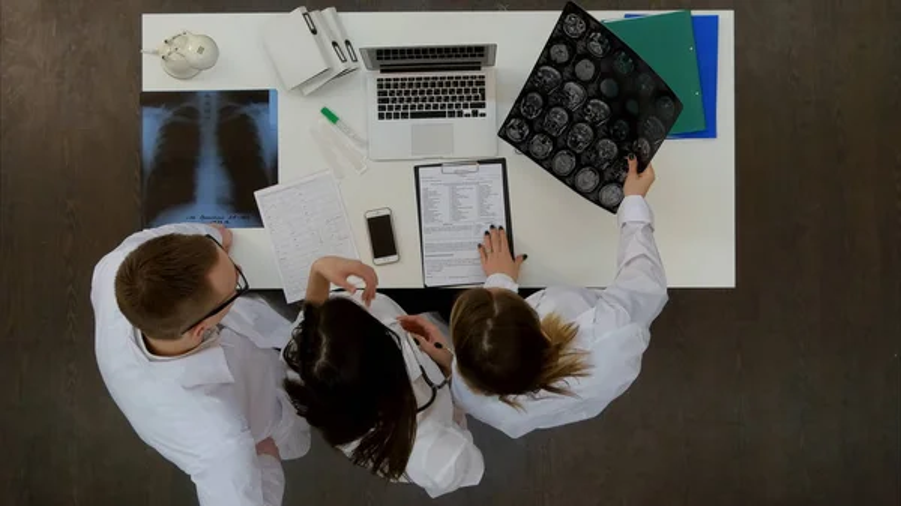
> Determine whether the medical form on clipboard seen at (x=460, y=218) is positioned farther from the camera than the spot at pixel (x=847, y=5).
A. Yes
B. No
B
> How far is the laptop seen at (x=431, y=101) from where the picture was taken?
A. 2.38 m
B. 3.72 m
C. 1.52 m
D. 5.81 m
A
> please estimate depth for the handwritten paper seen at (x=305, y=227)
A. 2.39 m
B. 1.38 m
C. 0.80 m
D. 4.12 m
A
> What's the as-the-crow-flies distance from the chest x-ray film seen at (x=207, y=155) to the medical form on clipboard seen at (x=460, y=218)?
A. 0.65 m
B. 1.38 m
C. 2.96 m
A
> What's the distance to the clipboard seen at (x=452, y=171) from the camera position?
A. 0.69 m
B. 1.57 m
C. 1.04 m
D. 2.38 m
D
> depth of the chest x-ray film seen at (x=207, y=155)
A. 2.42 m
B. 10.98 m
C. 5.15 m
A
> What's the depth to the spot at pixel (x=224, y=177)?
A. 2.42 m
B. 3.56 m
A
> For this image, determine the depth of the spot at pixel (x=101, y=81).
A. 5.04 m
B. 3.09 m
B
